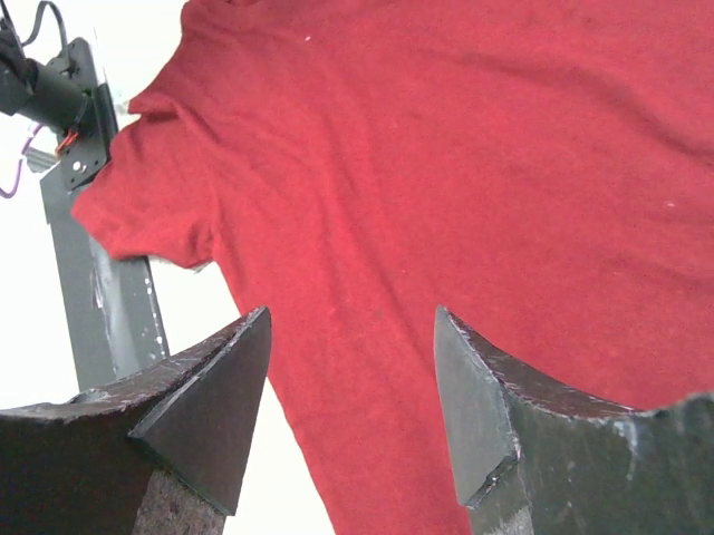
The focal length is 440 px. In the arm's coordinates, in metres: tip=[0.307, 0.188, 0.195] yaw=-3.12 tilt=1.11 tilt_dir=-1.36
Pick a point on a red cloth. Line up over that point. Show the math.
Red cloth: pixel (375, 162)
Spot straight below the gripper: (455, 337)
Error right in the image ~ -0.059 m
Error up in the image ~ 0.143 m
Image right, in the arm's axes = (cos(yaw), sin(yaw)) = (cos(-3.12), sin(-3.12)) = (-1.000, -0.022)
Image up, in the arm's axes = (-sin(yaw), cos(yaw)) = (0.022, -1.000)
Move = error right * image right + error up * image up = -0.059 * (-1.000, -0.022) + 0.143 * (0.022, -1.000) = (0.062, -0.142) m
Goal = tip + move = (0.307, 0.188) + (0.062, -0.142) = (0.369, 0.046) m
Distance to move = sqrt(0.062**2 + (-0.142)**2) = 0.155 m
Lined up already (within 0.02 m)? 0.155 >= 0.02, so no
